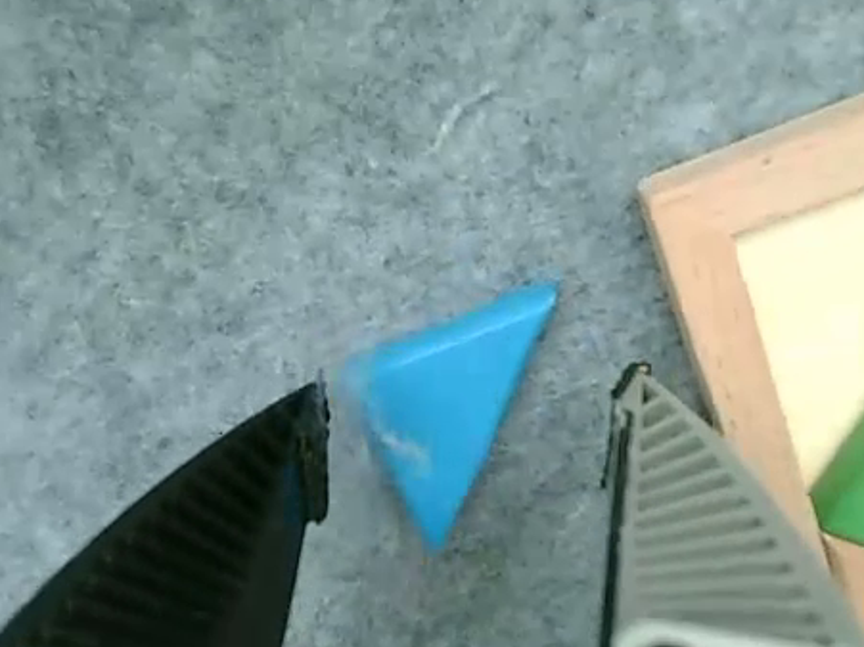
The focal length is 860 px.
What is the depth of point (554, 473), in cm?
14.4
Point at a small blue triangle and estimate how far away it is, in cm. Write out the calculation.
Location: (443, 402)
Endpoints: (361, 355), (502, 420)
Size in pixels = sqrt((502 - 361)^2 + (420 - 355)^2) = 155 px
Real size ≈ 2.4 cm
Distance from the camera = focal length * real size / size in pixels = 860 * 2.4 / 155 = 13.3 cm
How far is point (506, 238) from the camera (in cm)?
13.0
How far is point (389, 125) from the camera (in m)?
0.125
